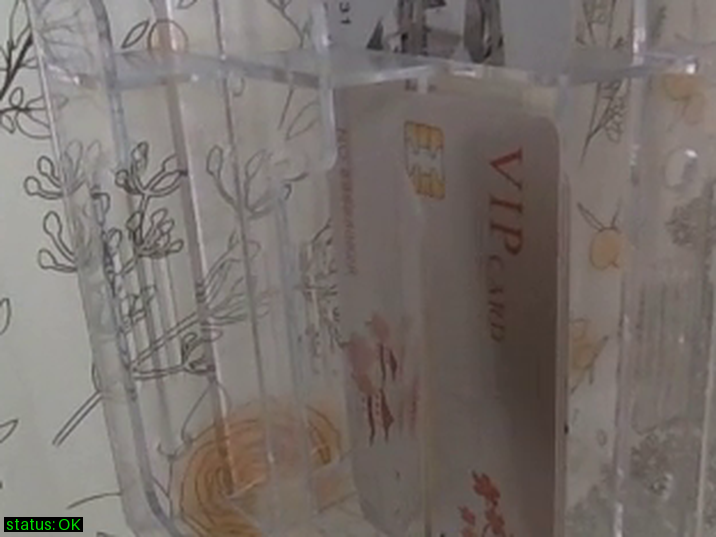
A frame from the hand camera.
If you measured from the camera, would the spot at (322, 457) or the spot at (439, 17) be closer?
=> The spot at (439, 17).
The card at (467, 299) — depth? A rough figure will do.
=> 0.14 meters.
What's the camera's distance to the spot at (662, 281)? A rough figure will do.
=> 0.24 meters.
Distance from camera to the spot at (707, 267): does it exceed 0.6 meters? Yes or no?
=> No.
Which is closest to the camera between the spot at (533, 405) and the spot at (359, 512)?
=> The spot at (533, 405).
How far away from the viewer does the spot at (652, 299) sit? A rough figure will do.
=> 0.24 meters.
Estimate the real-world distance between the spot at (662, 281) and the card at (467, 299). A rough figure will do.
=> 0.12 meters.
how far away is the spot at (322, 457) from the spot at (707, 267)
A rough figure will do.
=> 0.12 meters.
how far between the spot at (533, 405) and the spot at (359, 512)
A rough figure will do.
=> 0.10 meters.
